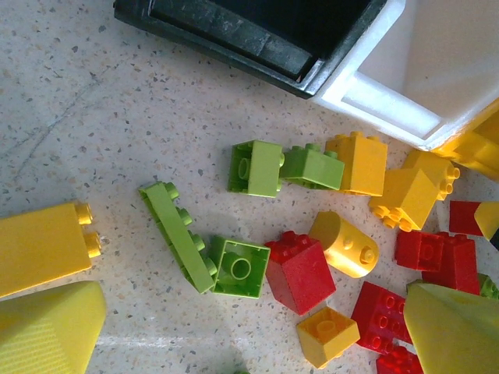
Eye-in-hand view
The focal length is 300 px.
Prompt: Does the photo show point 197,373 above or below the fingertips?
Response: Below.

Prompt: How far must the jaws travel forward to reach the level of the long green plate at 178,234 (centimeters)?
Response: 5.9 centimeters.

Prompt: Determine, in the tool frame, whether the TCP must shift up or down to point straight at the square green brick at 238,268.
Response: Down.

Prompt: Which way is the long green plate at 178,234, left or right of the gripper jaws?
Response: Left.

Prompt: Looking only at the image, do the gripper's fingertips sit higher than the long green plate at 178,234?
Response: No.

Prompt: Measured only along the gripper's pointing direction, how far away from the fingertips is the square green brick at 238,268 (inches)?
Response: 3.0 inches.

